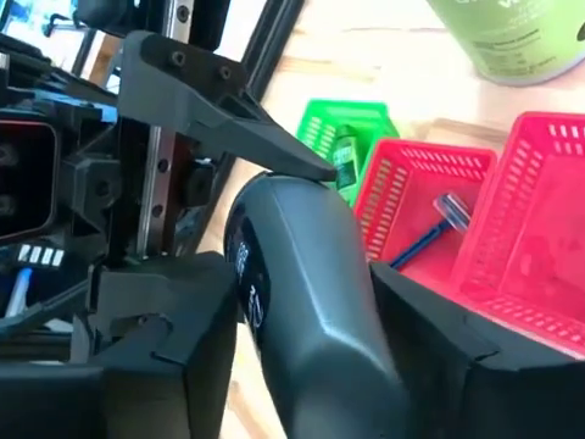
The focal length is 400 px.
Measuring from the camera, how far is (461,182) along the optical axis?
0.382m

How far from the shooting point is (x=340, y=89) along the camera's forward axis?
518 millimetres

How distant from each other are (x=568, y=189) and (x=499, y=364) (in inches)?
12.78

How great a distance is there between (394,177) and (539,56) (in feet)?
0.503

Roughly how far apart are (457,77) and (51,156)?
39.1 cm

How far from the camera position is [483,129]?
0.382 meters

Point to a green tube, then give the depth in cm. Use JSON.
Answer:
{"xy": [344, 154], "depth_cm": 45.8}

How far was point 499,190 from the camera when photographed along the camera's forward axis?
31.1cm

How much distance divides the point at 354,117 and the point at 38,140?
1.163 ft

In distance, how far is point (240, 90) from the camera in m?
0.168

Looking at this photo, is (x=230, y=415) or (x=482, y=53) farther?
(x=230, y=415)

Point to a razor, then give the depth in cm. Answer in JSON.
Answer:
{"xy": [430, 235], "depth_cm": 38.4}

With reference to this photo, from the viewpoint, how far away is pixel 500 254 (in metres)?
0.336

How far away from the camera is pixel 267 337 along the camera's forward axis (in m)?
0.077

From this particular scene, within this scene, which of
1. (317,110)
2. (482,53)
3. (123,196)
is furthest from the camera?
(317,110)

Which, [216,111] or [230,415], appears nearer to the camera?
[216,111]

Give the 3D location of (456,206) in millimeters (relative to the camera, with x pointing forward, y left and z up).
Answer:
(365, -147, 12)

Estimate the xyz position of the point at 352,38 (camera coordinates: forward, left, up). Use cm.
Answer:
(52.4, -7.9, 23.8)

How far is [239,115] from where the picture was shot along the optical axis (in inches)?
6.18
